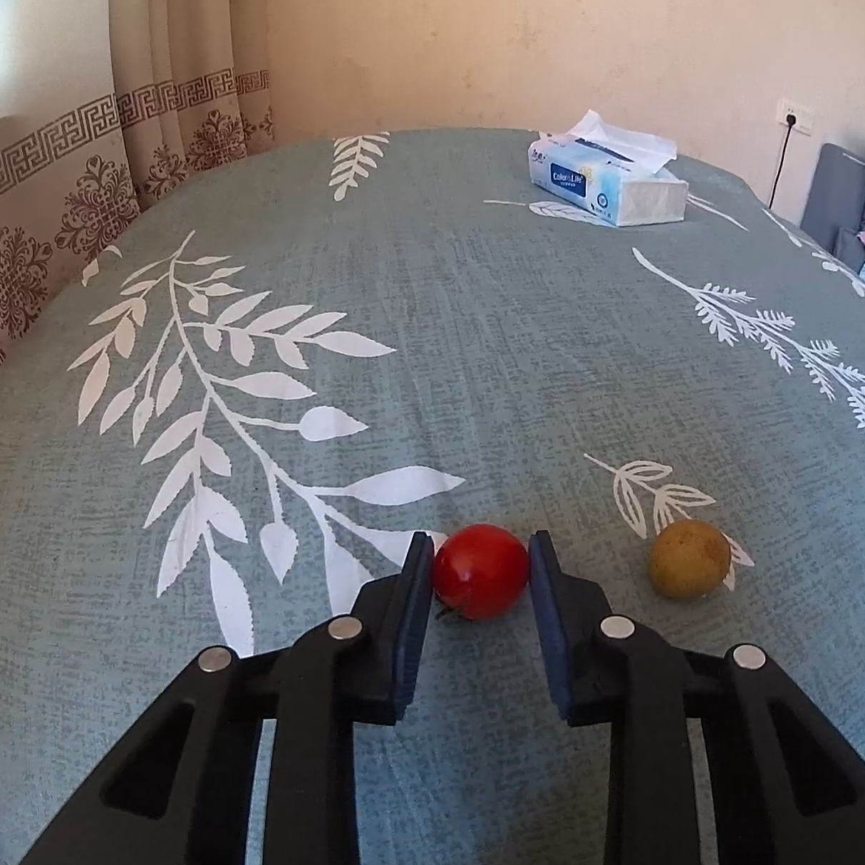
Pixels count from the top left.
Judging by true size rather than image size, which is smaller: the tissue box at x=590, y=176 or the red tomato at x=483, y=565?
the red tomato
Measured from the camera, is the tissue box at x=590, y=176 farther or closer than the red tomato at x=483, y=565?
farther
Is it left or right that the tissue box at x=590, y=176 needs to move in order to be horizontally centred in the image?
left
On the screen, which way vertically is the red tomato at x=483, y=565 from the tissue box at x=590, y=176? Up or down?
down
